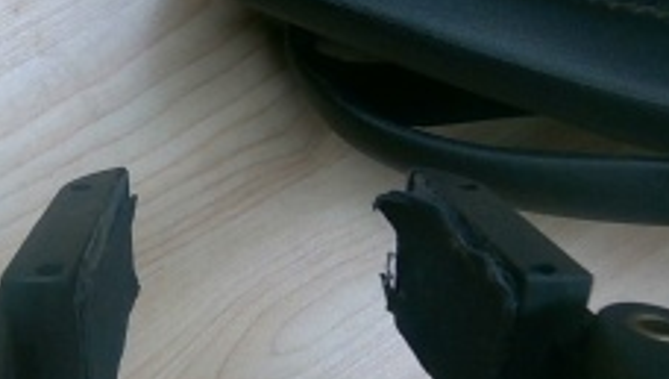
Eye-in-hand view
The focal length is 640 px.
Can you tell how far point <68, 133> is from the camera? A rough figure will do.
In camera coordinates, point <68, 133> has a depth of 0.21 m.
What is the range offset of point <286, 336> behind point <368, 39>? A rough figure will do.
How much farther point <286, 336> is than point <368, 39> from the camera: 0.04 m.
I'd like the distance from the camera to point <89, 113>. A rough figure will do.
Point <89, 113> has a depth from the camera of 0.21 m.
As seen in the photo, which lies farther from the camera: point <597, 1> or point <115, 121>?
Between point <115, 121> and point <597, 1>, the one that lies farther from the camera is point <115, 121>.
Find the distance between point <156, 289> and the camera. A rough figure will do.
From the viewpoint of this photo, point <156, 289> is 0.21 m away.
